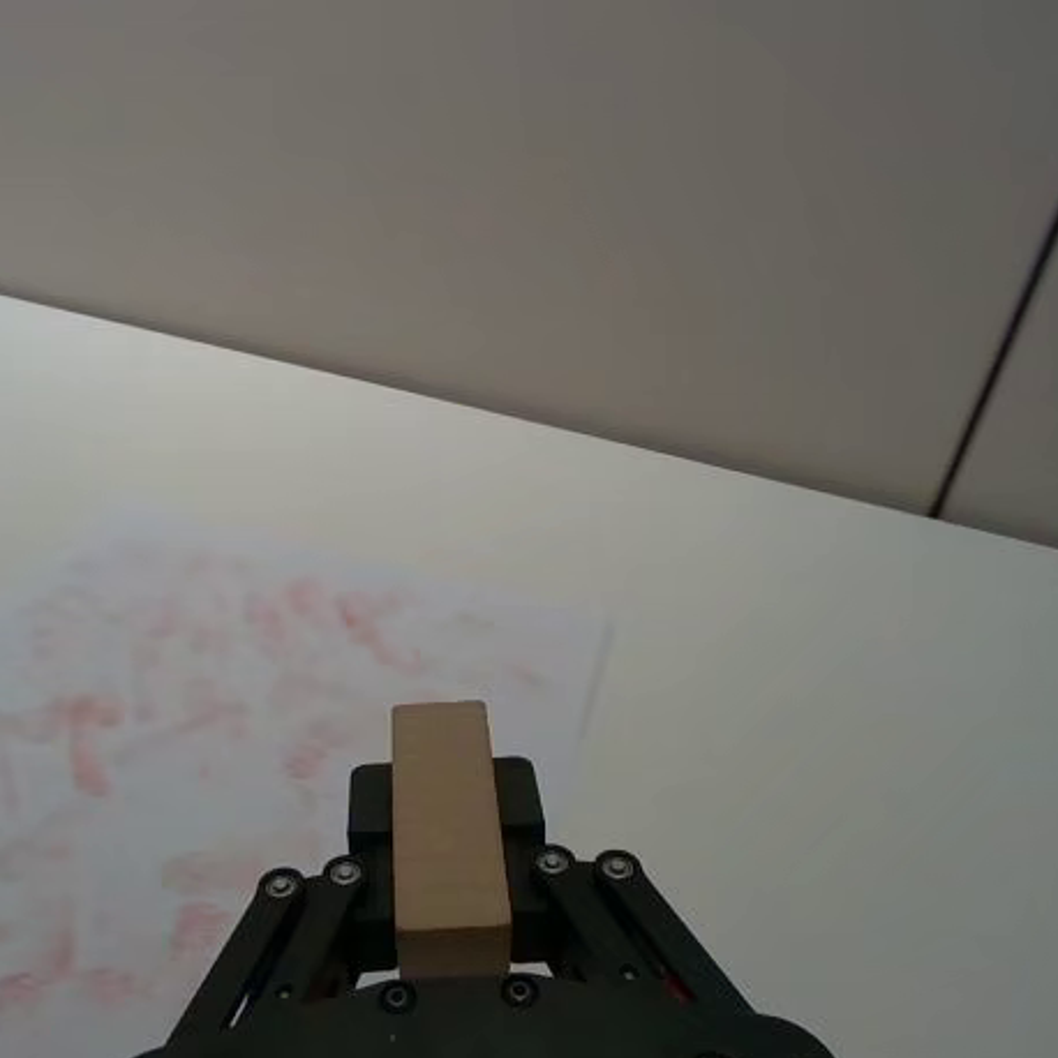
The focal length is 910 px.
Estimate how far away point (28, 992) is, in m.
0.21
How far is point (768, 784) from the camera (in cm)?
27.5
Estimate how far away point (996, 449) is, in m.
0.38
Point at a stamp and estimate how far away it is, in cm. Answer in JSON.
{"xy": [449, 853], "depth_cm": 14.5}
